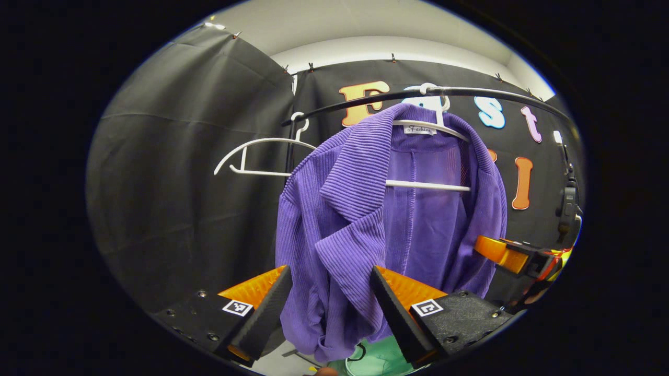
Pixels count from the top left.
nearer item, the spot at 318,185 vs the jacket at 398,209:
spot at 318,185
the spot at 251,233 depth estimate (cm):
58.1
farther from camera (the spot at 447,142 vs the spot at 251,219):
spot at 251,219
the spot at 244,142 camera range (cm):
56.1
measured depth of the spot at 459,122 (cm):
17.3
